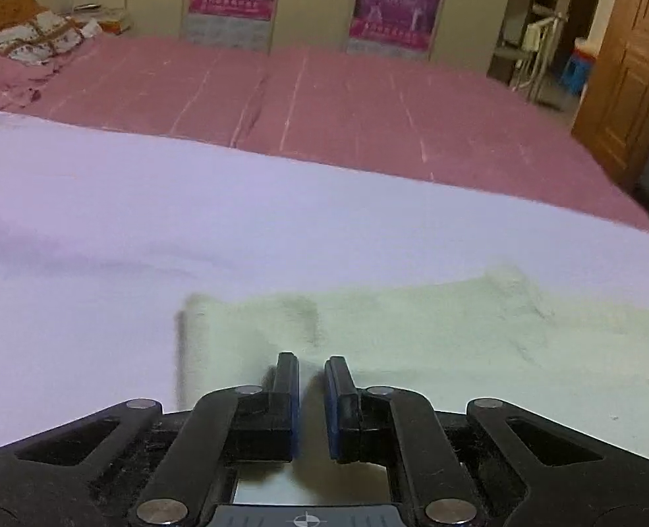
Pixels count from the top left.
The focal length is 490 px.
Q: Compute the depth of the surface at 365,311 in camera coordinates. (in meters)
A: It's 0.162 meters away.
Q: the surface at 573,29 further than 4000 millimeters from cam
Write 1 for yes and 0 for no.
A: 1
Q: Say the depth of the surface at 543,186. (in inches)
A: I'd say 41.3 inches.
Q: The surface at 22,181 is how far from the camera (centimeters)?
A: 18.7 centimeters or so.
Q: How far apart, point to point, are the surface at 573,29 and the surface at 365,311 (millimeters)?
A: 6203 millimeters or so.
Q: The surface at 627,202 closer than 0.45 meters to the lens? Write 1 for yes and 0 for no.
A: 0
